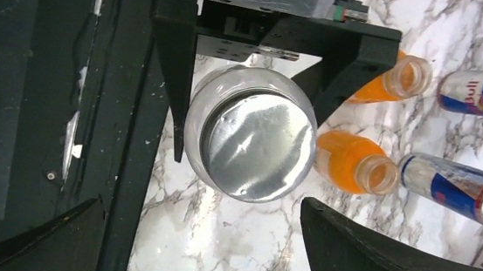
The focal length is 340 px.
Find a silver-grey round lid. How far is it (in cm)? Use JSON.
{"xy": [258, 140], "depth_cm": 15.9}
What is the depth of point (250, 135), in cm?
15.9
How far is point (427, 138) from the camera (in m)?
0.453
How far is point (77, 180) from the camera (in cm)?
41.4
